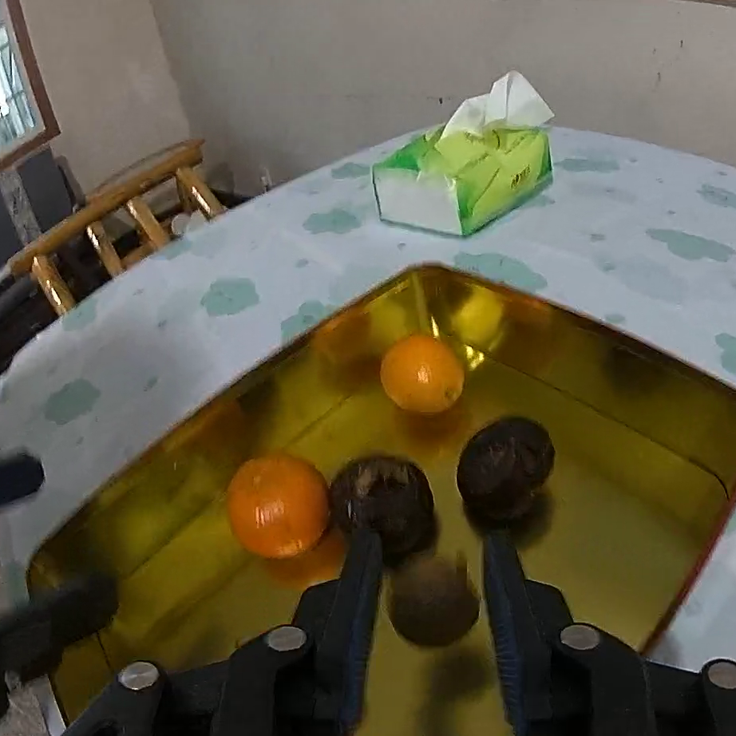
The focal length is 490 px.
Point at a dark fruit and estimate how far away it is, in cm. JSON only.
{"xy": [506, 462], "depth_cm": 17.3}
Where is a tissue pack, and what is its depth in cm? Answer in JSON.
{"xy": [449, 181], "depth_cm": 32.4}
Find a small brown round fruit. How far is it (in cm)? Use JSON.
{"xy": [431, 592], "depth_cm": 14.6}
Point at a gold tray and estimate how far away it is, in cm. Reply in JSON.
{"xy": [657, 444], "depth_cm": 19.6}
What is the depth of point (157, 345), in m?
0.32
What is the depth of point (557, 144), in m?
0.49
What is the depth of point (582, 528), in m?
0.18
